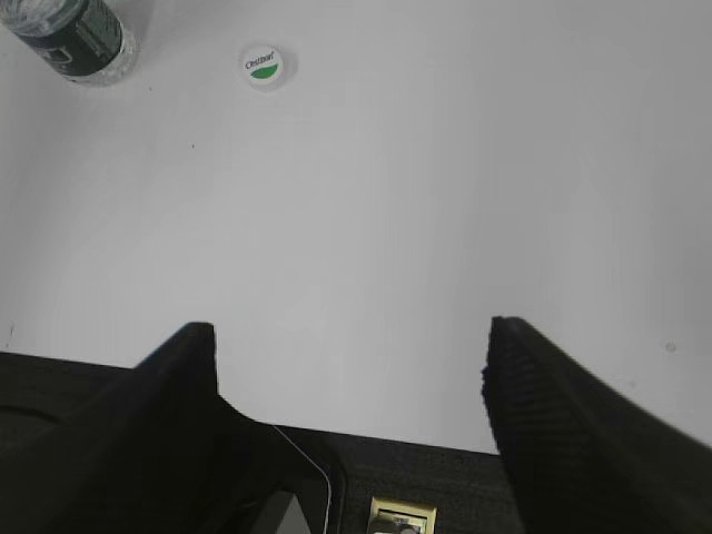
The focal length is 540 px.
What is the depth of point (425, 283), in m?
0.38
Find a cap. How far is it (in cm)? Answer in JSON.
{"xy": [261, 65], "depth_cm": 39.9}
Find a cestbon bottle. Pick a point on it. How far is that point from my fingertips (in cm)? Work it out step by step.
Where the fingertips would meet: at (353, 362), depth: about 12.1 cm
Cestbon bottle: at (69, 38), depth: about 34.8 cm
Forward = object depth - fingertip depth = 34.8 - 12.1 = 22.7 cm
Right of the fingertips: about -18.1 cm
Down from the fingertips: about -15.7 cm
Total distance = sqrt(forward^2 + right^2 + down^2) = sqrt(22.7^2 + (-18.1)^2 + (-15.7)^2) = 33.0 cm
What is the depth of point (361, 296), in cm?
38.0
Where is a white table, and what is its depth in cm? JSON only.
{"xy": [445, 200], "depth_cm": 39.0}
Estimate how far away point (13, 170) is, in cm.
40.4
